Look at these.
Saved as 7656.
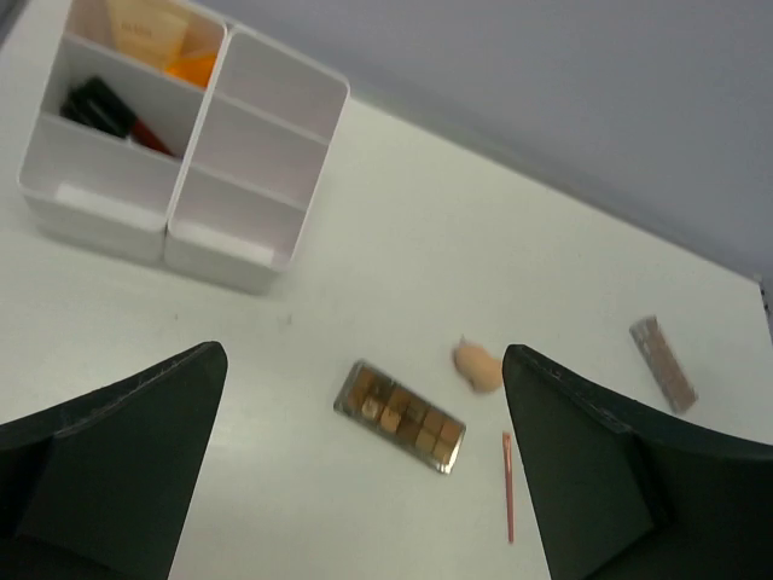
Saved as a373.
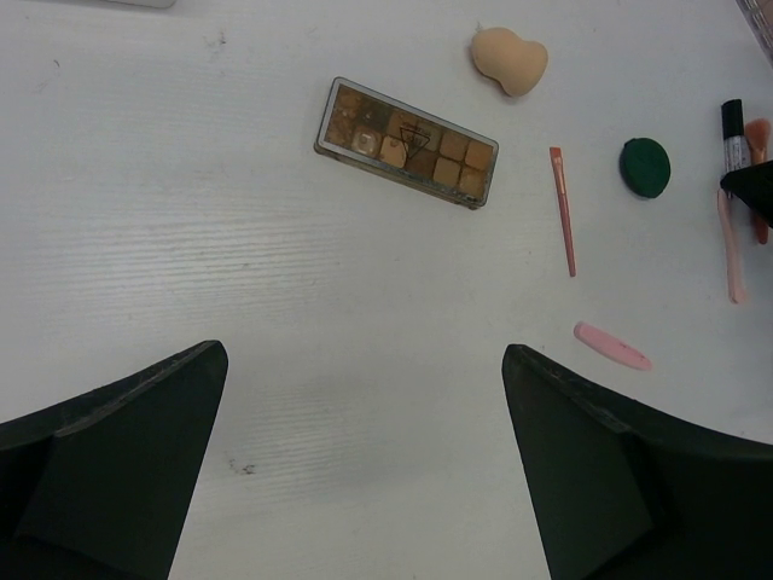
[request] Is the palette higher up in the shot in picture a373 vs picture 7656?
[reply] Yes
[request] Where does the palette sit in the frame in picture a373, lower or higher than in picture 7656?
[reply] Higher
